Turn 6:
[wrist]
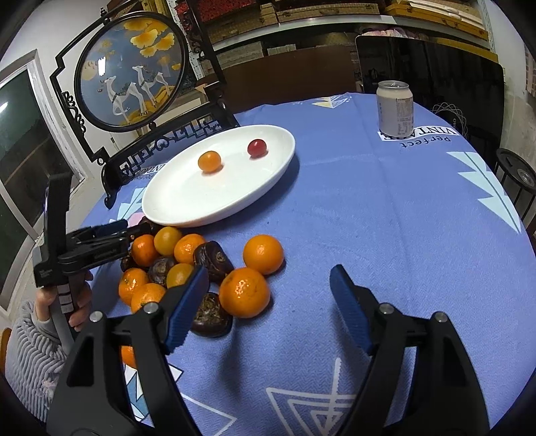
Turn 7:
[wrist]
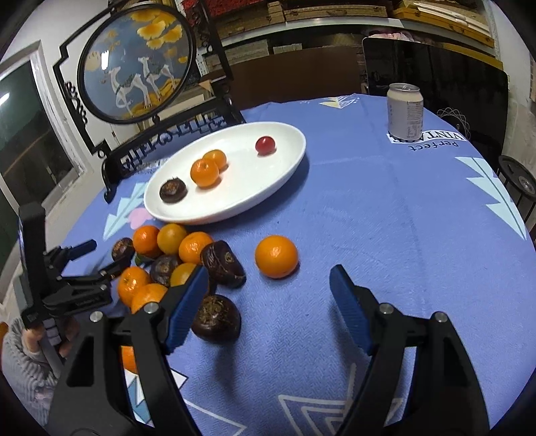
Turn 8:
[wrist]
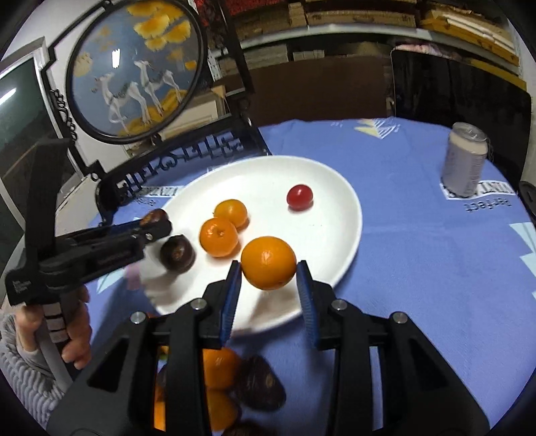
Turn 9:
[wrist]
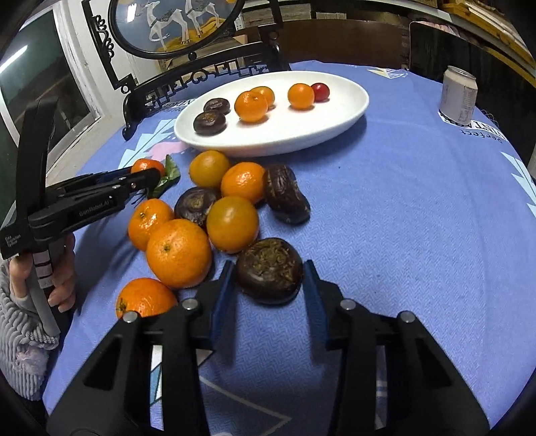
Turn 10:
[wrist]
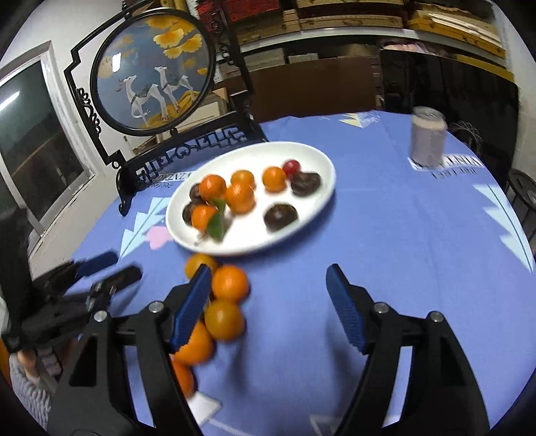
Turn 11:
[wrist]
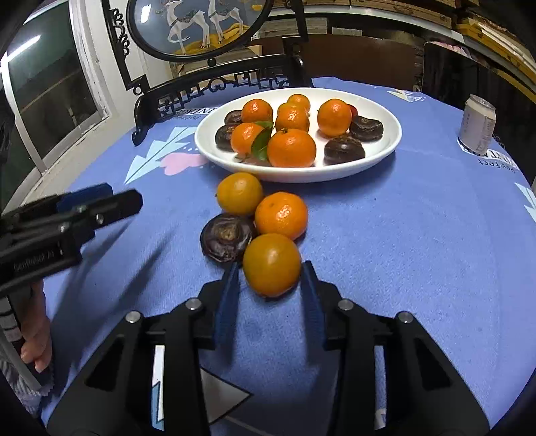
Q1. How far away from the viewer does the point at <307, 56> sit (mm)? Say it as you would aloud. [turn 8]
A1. Seven hundred eighty-four millimetres

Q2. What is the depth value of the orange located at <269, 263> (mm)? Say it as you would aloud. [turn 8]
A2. One hundred twelve millimetres

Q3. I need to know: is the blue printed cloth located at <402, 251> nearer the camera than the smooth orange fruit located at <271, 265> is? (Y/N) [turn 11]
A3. N

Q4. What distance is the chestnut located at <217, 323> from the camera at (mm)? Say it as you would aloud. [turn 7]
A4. One hundred thirty-three millimetres

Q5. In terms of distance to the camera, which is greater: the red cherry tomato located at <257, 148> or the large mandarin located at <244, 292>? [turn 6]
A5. The red cherry tomato

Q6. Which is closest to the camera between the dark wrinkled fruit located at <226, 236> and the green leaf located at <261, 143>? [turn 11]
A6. The dark wrinkled fruit

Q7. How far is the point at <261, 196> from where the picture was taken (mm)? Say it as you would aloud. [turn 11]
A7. One hundred fifty-nine millimetres

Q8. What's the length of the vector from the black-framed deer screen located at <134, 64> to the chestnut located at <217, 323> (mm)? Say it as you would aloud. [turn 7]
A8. Five hundred eleven millimetres

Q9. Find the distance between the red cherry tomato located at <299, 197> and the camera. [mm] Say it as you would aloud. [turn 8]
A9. Two hundred thirty millimetres

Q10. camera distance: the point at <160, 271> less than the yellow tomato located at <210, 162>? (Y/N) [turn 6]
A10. Y

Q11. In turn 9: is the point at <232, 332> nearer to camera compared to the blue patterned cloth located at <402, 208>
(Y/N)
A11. Y

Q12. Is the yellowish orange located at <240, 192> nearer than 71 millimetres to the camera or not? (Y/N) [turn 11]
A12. N

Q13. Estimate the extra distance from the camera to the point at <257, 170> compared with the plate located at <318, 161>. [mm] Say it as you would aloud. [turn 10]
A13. Sixty-one millimetres

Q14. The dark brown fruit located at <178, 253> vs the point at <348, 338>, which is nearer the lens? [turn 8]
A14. The point at <348, 338>

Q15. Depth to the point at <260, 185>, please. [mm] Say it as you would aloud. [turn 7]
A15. Two hundred sixty-two millimetres

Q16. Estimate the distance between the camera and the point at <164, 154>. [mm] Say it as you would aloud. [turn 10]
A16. Four hundred thirty-two millimetres

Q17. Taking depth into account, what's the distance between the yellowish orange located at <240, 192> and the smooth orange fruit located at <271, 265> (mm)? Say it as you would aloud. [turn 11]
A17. Sixty-five millimetres

